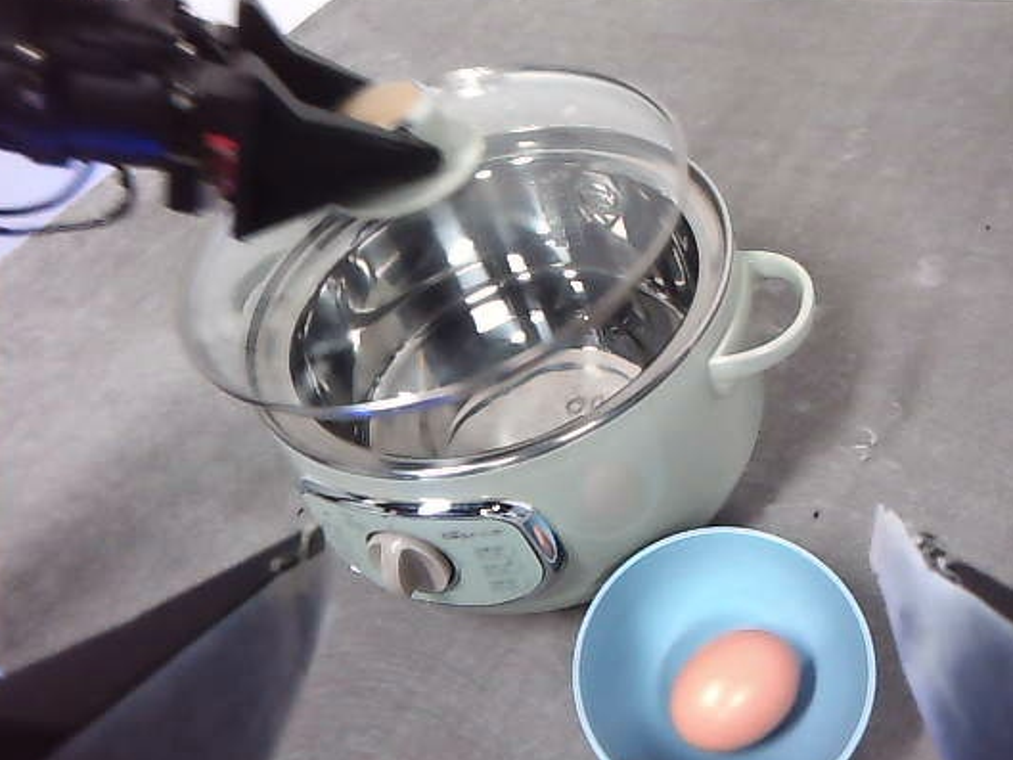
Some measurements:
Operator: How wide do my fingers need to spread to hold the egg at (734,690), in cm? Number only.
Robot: 6
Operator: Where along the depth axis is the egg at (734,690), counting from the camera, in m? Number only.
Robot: 0.35
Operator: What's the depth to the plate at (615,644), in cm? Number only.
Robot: 38
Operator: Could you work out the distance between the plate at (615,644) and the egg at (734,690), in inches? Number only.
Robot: 2
